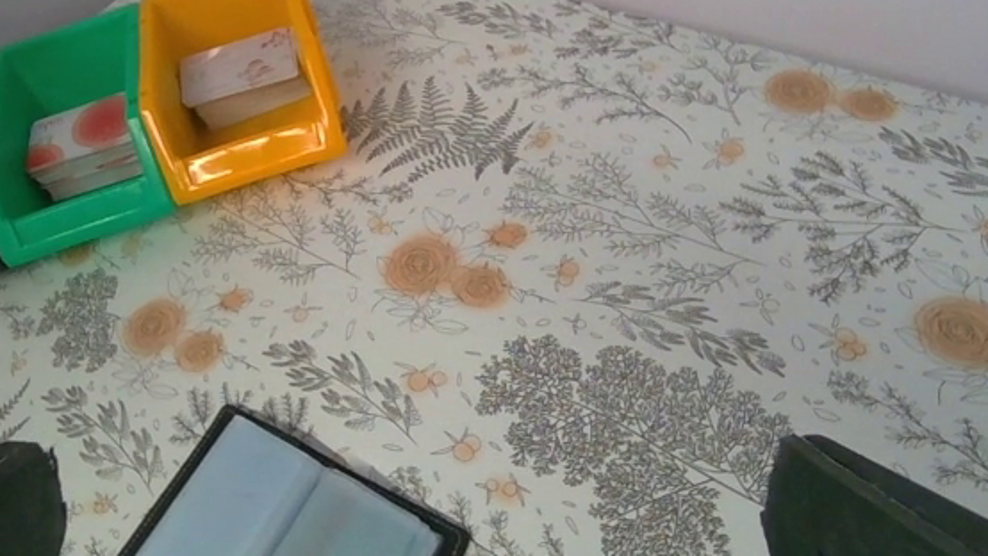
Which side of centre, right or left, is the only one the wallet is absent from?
Right

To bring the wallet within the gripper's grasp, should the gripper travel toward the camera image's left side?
Yes

